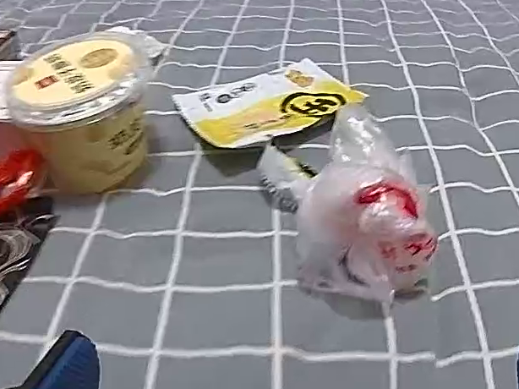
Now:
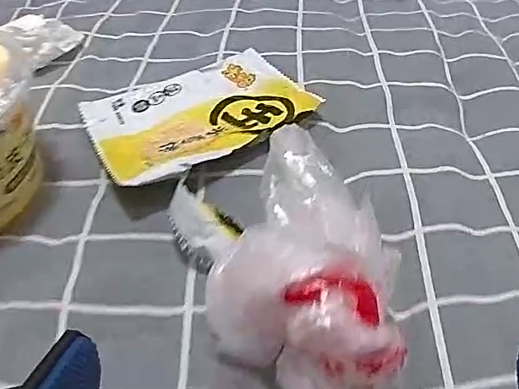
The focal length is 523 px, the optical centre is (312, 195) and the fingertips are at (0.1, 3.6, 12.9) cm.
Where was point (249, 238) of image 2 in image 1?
[326, 171]
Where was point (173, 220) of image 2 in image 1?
[262, 173]
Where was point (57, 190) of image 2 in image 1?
[158, 159]
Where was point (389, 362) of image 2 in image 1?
[425, 246]
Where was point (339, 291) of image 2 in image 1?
[393, 195]
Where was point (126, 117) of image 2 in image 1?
[213, 106]
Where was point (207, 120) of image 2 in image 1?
[278, 109]
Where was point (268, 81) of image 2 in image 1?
[323, 82]
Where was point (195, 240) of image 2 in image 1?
[281, 184]
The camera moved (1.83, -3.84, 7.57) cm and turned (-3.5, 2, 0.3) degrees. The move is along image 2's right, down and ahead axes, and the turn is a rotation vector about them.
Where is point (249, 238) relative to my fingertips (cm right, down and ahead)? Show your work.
Match in image 1: (326, 171)
Lens distortion: small
Corrected for the turn = (326, 171) rotated by (3.5, -2, -0.3) degrees = (308, 139)
Parallax in y = 139 - 238 = -99 px
Pixels from centre = 139 - 195 = -56 px
Depth = (focal length * move down - pixels from centre * move ahead) / parallax = (523 * (-3.84) - (-56) * 7.57) / (-99) = (-2008.32 - (-423.92)) / (-99) = -1584.4 / (-99) = 16.0 cm
Right of the camera = (x - centre x) * depth / focal length = (249 - 312) * 16.0 / 523 = -1.9 cm
Down from the camera = (y - centre y) * depth / focal length = (238 - 195) * 16.0 / 523 = 1.3 cm
From the fingertips = (right, down, depth) - fingertips = (-1.9, 1.3, 16.0) - (0.1, 3.6, 12.9) = (-2.0, -2.3, 3.1) cm
Between the fingers? no
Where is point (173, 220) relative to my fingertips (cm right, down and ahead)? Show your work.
Match in image 1: (262, 173)
Lens distortion: small
Corrected for the turn = (262, 173) rotated by (3.5, -2, -0.3) degrees = (243, 141)
Parallax in y = 141 - 220 = -79 px
Pixels from centre = 141 - 195 = -54 px
Depth = (focal length * move down - pixels from centre * move ahead) / parallax = (523 * (-3.84) - (-54) * 7.57) / (-79) = (-2008.32 - (-408.78)) / (-79) = -1599.54 / (-79) = 20.2 cm
Right of the camera = (x - centre x) * depth / focal length = (173 - 312) * 20.2 / 523 = -5.4 cm
Down from the camera = (y - centre y) * depth / focal length = (220 - 195) * 20.2 / 523 = 1.0 cm
From the fingertips = (right, down, depth) - fingertips = (-5.4, 1.0, 20.2) - (0.1, 3.6, 12.9) = (-5.5, -2.6, 7.3) cm
Between the fingers? no
